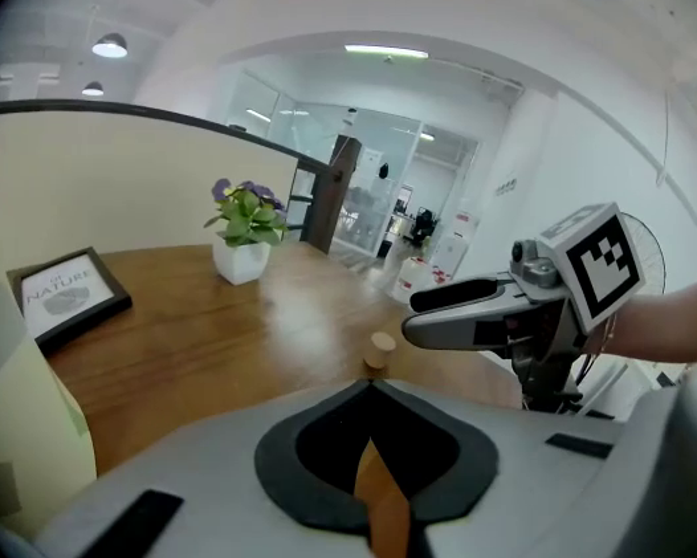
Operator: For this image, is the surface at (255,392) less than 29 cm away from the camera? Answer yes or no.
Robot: yes
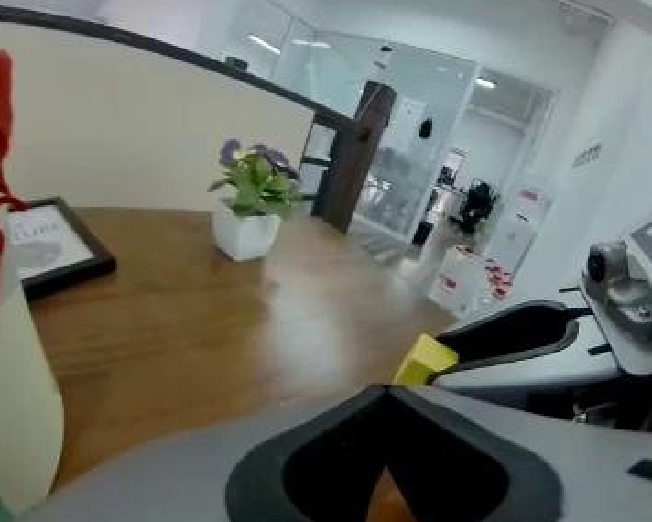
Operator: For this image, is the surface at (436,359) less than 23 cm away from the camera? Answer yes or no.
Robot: yes
